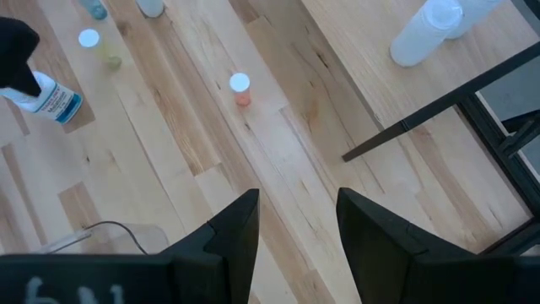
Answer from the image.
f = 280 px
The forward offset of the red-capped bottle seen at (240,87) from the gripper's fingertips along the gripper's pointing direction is 264 millimetres.
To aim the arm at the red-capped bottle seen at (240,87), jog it 52 millimetres left and 11 millimetres up.
